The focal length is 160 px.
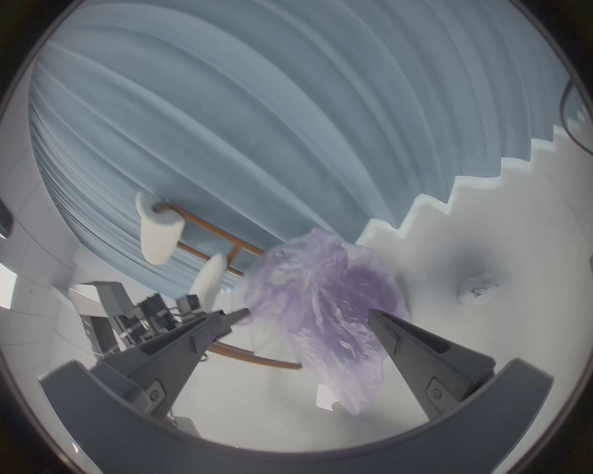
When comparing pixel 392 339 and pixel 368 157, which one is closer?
pixel 392 339

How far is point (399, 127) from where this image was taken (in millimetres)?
321

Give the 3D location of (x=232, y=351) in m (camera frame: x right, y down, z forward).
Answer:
(-0.204, 0.367, 0.427)

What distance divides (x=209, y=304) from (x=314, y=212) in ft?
1.454

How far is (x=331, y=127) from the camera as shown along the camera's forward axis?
317 millimetres

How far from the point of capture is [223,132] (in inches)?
13.07

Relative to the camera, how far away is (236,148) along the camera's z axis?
365 mm

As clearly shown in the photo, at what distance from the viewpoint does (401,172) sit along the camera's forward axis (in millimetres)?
431

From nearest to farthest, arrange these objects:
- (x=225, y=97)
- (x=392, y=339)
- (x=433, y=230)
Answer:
(x=392, y=339) → (x=225, y=97) → (x=433, y=230)

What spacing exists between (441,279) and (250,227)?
0.685 m

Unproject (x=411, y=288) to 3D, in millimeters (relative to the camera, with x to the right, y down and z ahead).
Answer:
(337, 150, 397)

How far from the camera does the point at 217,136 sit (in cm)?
32.9

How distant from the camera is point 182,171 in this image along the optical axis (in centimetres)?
41.9

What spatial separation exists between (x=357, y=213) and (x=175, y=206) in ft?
2.159

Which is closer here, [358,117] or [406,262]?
[358,117]

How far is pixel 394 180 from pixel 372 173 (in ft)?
0.327

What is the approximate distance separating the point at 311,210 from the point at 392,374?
555 millimetres

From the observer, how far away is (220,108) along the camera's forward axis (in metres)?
0.300

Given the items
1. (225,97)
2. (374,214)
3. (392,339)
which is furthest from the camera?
(374,214)

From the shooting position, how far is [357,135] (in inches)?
13.19

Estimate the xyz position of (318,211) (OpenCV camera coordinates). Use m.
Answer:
(0.075, -0.087, 0.537)

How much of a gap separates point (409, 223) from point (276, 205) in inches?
19.14

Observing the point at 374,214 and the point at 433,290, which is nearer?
the point at 433,290
